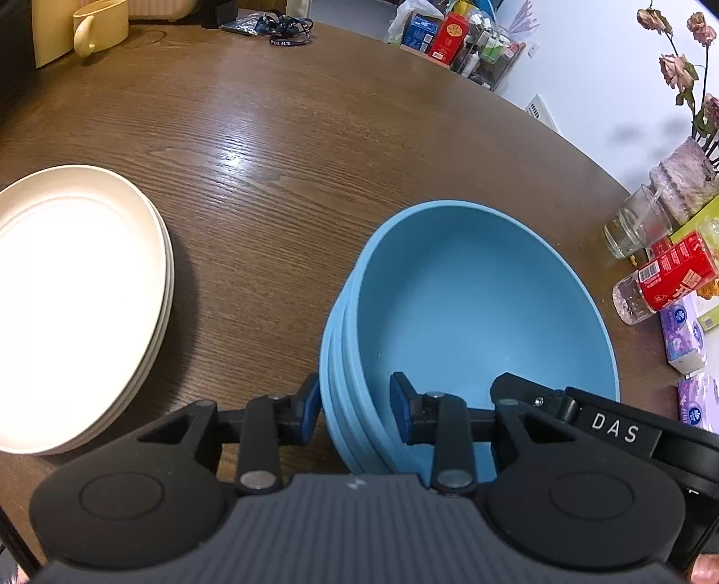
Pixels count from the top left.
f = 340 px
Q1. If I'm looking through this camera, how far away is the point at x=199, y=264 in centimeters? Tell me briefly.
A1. Around 21.2 cm.

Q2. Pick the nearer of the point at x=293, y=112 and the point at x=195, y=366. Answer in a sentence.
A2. The point at x=195, y=366 is nearer the lens.

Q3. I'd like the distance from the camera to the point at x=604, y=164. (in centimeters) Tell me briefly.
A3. Maybe 73.5 cm.

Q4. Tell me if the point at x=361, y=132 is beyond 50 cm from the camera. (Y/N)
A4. N

